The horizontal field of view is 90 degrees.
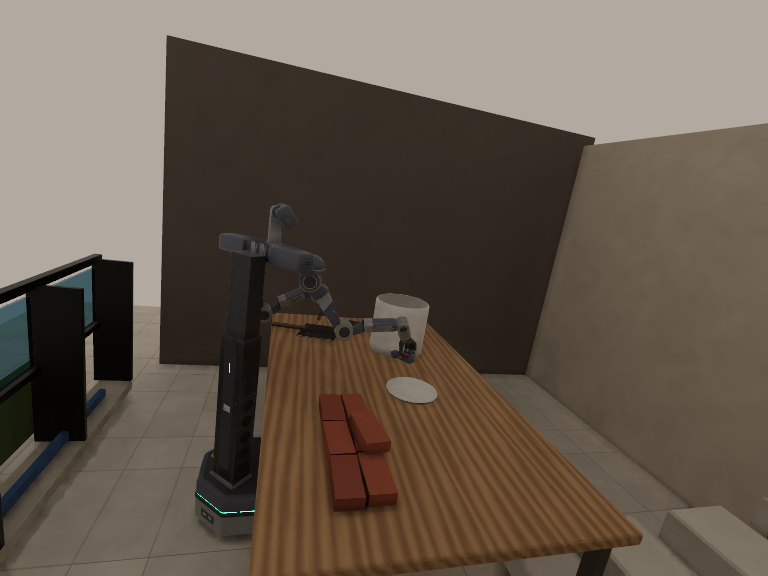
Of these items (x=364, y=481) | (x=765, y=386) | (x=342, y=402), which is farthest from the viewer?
(x=765, y=386)

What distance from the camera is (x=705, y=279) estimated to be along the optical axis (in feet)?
8.959

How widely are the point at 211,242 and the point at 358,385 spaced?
2.085 meters

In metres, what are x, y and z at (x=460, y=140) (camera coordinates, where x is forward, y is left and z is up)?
(3.635, -0.724, 1.397)

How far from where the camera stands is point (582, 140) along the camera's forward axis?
3.943 metres

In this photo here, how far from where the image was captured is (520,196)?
393.5cm

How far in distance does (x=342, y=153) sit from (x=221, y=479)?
265.1 centimetres

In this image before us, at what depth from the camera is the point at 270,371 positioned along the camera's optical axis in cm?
204.8

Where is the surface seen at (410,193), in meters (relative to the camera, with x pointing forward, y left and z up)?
(3.648, -0.252, 0.898)

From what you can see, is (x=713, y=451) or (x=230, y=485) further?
(x=713, y=451)

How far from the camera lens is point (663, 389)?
2.950 metres

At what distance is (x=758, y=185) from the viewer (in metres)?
2.475

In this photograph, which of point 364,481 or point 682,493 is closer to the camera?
point 364,481

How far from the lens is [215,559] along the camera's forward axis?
1.811 m

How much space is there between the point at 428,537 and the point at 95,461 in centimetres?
216.5

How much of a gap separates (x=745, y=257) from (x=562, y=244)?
1709 millimetres

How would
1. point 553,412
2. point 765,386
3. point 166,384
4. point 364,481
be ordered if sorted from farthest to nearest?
point 553,412 → point 166,384 → point 765,386 → point 364,481

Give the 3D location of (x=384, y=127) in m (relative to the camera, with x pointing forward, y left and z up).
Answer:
(3.437, -0.004, 1.437)

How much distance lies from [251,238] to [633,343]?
123.69 inches

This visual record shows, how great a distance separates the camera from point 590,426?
3577mm

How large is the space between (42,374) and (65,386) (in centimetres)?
12.6

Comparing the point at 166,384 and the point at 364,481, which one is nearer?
the point at 364,481

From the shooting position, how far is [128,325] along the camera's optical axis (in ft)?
9.294
